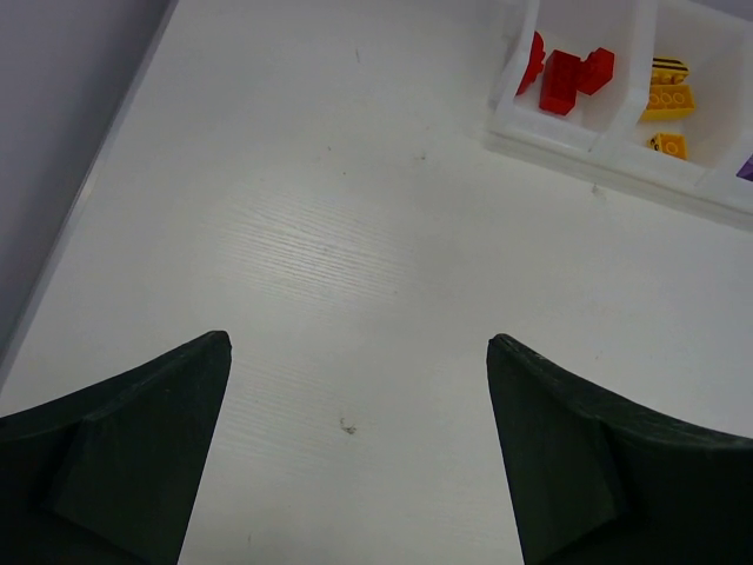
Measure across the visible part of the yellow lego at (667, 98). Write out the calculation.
Real size ≈ 3.9 cm
Edge pixels: (667, 85), (667, 120)
Apparent size = 120 − 85 = 35 px
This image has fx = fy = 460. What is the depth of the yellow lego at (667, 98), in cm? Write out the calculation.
Distance from the camera = focal length × real size ÷ apparent size = 460 × 3.9 ÷ 35 = 51.3 cm
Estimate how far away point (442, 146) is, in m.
0.471
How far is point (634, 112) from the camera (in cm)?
42.5
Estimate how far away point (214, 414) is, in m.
0.137
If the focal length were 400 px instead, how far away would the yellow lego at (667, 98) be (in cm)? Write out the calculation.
Distance from the camera = focal length × real size ÷ apparent size = 400 × 3.9 ÷ 35 = 44.6 cm
